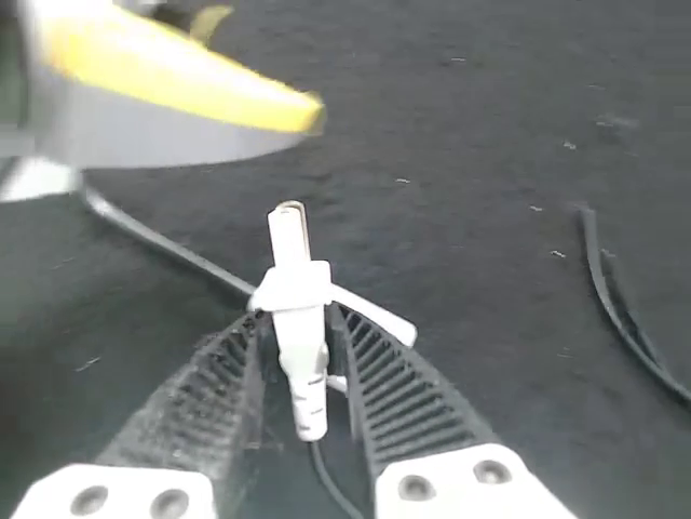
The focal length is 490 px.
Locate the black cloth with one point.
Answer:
(486, 129)

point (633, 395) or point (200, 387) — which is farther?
point (633, 395)

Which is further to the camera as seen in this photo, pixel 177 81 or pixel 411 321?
pixel 411 321

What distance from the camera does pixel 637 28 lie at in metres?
0.28

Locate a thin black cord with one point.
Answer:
(164,243)

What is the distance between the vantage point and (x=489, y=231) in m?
0.21

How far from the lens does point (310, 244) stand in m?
0.20

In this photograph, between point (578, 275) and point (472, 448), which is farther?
point (578, 275)

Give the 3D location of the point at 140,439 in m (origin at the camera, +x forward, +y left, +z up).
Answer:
(0.084, 0.034, -0.032)

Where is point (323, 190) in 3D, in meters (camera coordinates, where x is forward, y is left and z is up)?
(0.209, 0.007, 0.026)

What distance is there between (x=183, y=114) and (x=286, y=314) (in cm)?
5.5

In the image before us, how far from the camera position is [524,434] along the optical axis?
178 mm

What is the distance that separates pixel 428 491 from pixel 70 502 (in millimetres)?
52

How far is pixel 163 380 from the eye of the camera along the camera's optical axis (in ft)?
0.56

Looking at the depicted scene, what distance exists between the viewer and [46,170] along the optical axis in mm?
199

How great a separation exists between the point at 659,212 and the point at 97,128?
0.778 feet

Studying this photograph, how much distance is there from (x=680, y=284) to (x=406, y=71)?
157 millimetres

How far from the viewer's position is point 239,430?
89 millimetres

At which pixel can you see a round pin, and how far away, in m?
(286,222), 0.125 m

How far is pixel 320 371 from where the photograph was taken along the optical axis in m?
0.12

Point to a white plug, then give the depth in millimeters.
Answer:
(288,266), 125 millimeters
